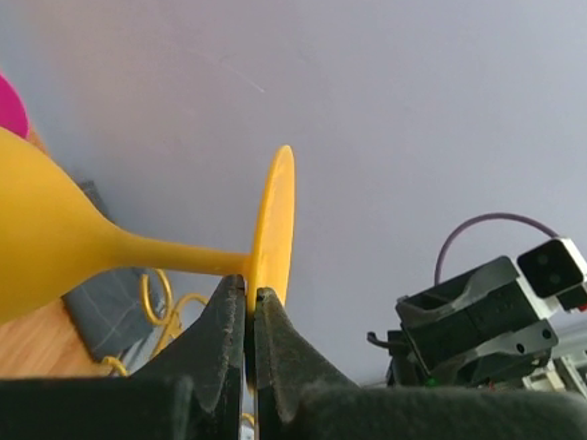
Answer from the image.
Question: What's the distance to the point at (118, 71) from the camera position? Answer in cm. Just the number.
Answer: 76.9

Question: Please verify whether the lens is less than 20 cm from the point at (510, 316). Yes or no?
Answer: No.

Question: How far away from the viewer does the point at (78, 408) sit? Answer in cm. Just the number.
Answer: 3.2

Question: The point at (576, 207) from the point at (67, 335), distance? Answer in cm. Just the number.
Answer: 73.6

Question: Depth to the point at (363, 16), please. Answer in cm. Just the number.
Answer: 71.1

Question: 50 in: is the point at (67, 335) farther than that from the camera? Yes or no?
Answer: No.

